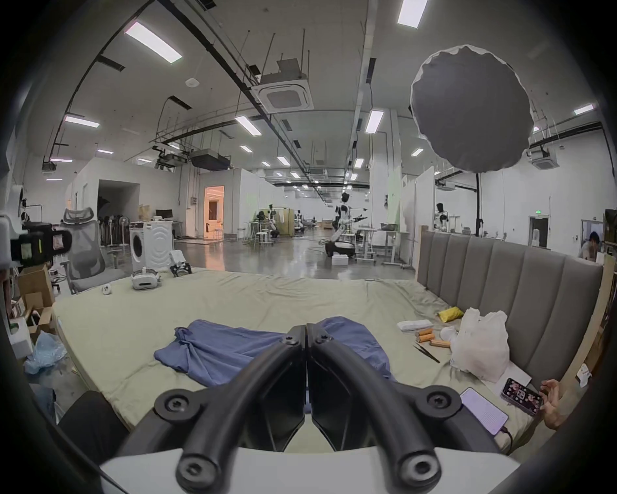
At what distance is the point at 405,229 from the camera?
11.864ft

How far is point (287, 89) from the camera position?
258.2 centimetres

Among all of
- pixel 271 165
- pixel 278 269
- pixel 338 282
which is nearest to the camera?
pixel 338 282

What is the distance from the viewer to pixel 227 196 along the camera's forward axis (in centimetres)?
698.3

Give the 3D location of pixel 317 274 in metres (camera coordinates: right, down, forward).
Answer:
(0.156, 0.460, 3.084)

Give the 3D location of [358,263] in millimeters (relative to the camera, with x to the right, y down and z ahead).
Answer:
(1084, 351, 3965)

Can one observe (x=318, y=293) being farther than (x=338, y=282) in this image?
No

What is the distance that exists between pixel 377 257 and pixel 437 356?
4.37m

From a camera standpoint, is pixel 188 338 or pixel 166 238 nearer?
pixel 188 338

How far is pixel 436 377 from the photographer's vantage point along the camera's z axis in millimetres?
339

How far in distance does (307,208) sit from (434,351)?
7360 mm

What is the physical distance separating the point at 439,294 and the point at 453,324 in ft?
0.94

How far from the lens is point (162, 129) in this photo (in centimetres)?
540.9

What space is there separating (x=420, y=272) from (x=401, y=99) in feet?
20.83

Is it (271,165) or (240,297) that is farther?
(271,165)

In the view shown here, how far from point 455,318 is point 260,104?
5.62m

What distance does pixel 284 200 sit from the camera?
24.913ft

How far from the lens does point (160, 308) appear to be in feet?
2.06

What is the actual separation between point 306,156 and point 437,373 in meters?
8.58

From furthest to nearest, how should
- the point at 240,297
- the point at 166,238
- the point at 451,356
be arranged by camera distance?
1. the point at 166,238
2. the point at 240,297
3. the point at 451,356

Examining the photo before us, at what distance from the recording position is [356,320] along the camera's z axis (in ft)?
2.27

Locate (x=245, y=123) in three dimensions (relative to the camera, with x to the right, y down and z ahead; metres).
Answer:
(-1.666, -3.234, 4.019)

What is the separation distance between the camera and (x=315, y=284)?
1.12 m
